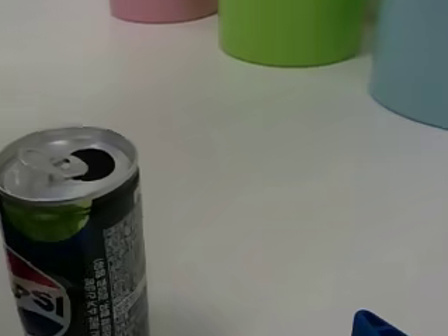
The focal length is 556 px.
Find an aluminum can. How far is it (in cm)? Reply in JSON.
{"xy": [74, 266], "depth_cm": 18.8}
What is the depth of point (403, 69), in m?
0.43
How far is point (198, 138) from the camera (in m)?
0.43
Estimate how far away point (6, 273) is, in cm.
30.1
